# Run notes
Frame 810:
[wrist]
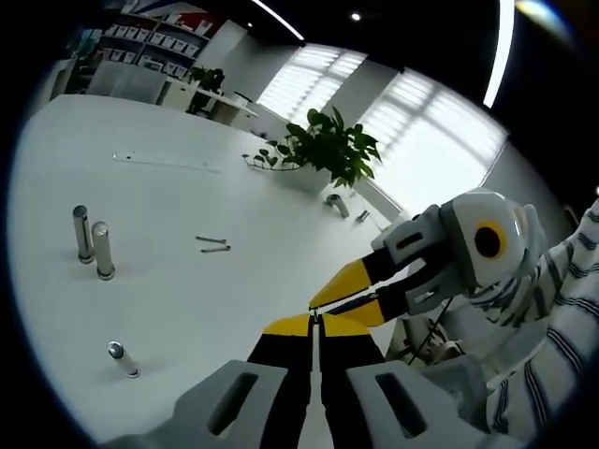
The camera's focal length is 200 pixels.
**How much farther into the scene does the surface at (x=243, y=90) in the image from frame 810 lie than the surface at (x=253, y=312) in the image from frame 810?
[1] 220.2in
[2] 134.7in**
[2]

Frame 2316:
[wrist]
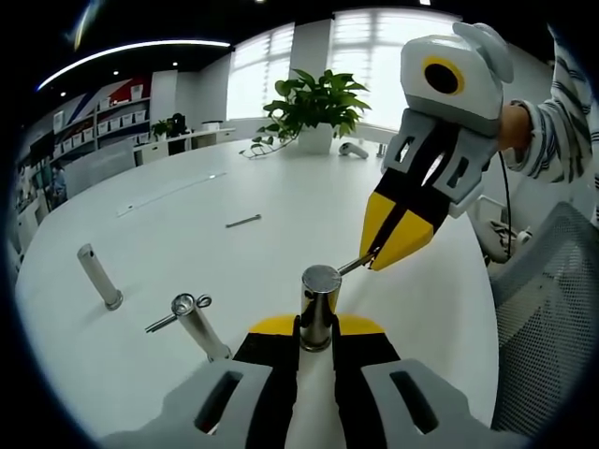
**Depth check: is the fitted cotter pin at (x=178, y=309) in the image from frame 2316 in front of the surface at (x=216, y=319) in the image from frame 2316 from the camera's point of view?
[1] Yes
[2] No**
[1]

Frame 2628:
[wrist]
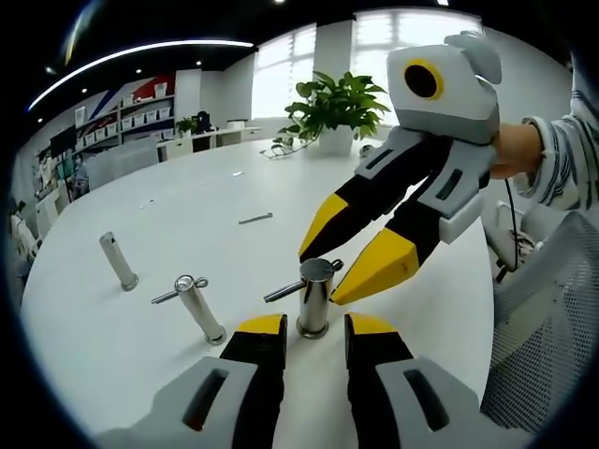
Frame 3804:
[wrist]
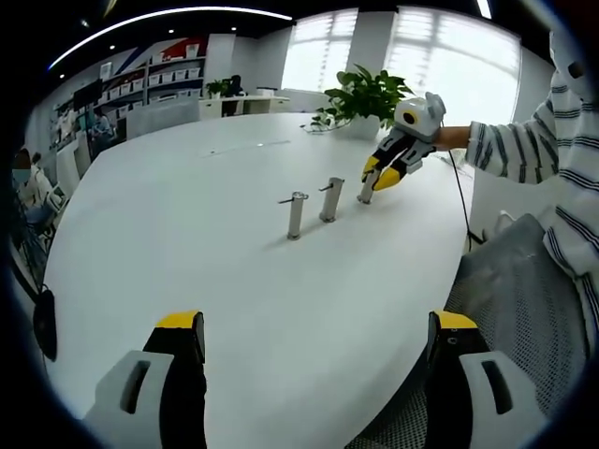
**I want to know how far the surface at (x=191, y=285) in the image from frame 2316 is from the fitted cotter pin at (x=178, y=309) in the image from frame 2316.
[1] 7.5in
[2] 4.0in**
[2]

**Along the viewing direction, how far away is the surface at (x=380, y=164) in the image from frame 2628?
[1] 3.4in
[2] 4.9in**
[2]

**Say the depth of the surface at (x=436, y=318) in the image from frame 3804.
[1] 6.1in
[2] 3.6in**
[2]

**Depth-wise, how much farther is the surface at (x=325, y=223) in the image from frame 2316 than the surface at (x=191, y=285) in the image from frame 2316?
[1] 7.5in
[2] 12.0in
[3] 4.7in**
[3]

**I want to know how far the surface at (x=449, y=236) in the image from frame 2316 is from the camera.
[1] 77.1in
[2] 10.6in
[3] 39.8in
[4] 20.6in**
[2]

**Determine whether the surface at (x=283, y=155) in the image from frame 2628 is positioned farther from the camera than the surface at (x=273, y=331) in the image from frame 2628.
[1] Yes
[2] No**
[1]

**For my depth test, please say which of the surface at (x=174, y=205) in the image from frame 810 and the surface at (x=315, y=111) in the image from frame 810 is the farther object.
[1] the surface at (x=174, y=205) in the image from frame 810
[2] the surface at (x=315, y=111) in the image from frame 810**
[2]

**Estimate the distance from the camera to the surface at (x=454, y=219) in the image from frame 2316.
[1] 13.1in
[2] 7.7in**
[1]

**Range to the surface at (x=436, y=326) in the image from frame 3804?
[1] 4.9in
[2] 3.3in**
[2]

